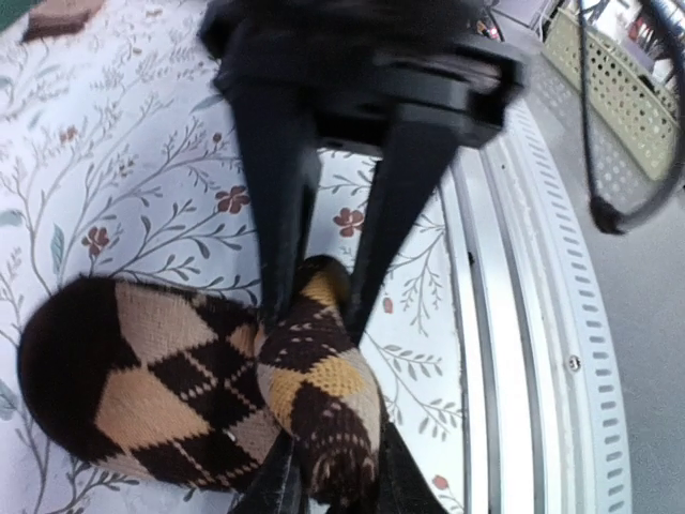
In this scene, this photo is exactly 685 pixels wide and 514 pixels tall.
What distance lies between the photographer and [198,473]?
106mm

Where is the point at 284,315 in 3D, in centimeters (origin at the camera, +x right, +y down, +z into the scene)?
(-1.7, 1.9, 10.9)

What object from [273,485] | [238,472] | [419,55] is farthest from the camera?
[238,472]

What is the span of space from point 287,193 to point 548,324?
17.7 cm

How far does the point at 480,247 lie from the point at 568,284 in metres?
0.073

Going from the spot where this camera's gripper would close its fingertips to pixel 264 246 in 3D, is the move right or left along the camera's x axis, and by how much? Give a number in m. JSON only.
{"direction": "left", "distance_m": 0.021}

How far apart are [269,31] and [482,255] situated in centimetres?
16.9

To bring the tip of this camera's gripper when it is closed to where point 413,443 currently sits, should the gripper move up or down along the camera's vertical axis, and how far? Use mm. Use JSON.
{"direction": "down", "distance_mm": 31}

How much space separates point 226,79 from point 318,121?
36 millimetres

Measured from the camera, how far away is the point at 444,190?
0.226m

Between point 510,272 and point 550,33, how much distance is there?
468 mm

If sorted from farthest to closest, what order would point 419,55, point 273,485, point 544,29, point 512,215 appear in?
1. point 544,29
2. point 512,215
3. point 419,55
4. point 273,485

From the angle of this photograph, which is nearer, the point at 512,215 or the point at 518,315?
the point at 518,315

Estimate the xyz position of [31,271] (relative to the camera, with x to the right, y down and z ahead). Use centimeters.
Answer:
(-14.9, 0.9, 13.3)

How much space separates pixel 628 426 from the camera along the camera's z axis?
16.6cm

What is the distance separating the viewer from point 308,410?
7.5 centimetres

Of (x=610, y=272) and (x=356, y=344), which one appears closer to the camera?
(x=356, y=344)

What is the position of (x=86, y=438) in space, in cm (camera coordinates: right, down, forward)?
(-9.4, 6.9, 10.0)

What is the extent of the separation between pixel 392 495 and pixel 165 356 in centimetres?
9.9

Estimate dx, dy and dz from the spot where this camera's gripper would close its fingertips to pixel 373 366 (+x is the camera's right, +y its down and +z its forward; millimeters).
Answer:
(14, -1, 62)

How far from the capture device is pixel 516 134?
0.949ft

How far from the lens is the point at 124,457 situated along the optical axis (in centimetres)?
10.2

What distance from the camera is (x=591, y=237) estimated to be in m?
0.246

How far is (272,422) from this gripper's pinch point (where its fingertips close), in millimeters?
39

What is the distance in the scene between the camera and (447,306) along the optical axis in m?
0.181

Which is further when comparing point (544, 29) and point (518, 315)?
point (544, 29)

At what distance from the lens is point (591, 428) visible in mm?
160
